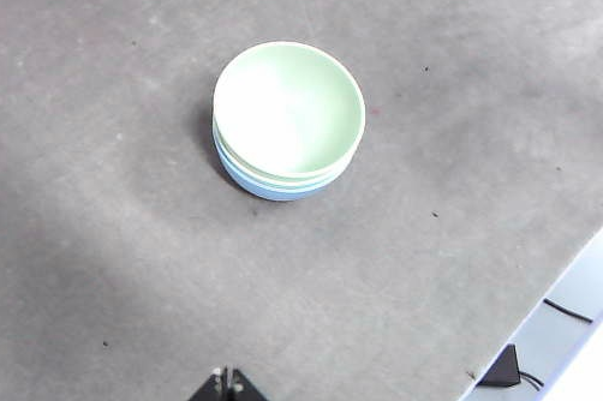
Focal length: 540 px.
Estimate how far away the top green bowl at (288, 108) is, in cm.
53.6
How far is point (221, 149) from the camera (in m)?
0.53
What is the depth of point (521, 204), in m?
0.57
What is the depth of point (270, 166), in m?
0.56
